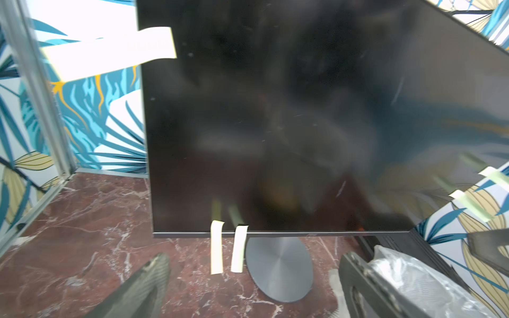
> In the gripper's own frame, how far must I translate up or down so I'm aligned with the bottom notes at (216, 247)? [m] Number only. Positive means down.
0.160
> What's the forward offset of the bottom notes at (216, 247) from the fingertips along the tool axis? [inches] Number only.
5.2
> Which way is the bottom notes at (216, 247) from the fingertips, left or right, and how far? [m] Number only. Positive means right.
-0.060
